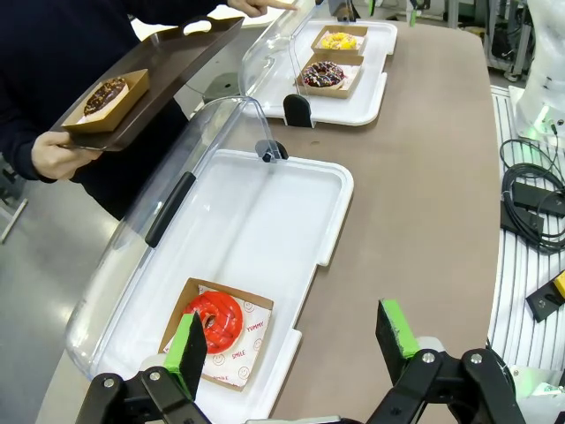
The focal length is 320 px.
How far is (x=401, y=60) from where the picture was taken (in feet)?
2.307

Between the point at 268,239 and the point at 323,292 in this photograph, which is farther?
the point at 268,239

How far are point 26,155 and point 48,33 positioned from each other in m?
0.251

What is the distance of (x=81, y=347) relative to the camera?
11.00 inches

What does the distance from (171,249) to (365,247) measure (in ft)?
1.071

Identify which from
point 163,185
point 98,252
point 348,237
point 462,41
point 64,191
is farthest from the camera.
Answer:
point 64,191

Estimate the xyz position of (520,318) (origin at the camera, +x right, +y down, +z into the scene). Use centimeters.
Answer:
(45.6, 19.5, 46.8)

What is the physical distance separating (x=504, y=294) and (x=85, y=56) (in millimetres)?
955

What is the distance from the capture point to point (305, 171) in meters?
0.550

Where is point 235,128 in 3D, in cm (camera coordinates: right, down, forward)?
(-6.8, -12.8, 45.4)

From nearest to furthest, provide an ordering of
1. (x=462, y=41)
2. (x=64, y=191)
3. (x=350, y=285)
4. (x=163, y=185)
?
1. (x=163, y=185)
2. (x=350, y=285)
3. (x=462, y=41)
4. (x=64, y=191)

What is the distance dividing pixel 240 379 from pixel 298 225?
0.250 meters

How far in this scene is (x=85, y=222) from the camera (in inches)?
79.14

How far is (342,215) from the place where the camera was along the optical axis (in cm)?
47.6

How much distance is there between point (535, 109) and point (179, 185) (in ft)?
2.886

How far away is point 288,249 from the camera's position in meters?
0.490

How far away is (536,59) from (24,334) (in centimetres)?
295.9

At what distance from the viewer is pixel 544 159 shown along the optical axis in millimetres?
618

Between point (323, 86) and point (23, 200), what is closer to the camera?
point (323, 86)

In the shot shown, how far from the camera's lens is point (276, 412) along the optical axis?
36.8cm

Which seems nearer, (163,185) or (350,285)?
(163,185)

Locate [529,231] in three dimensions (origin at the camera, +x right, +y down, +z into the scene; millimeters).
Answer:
(520, 33, 529)

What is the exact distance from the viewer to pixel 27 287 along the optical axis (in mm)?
1820
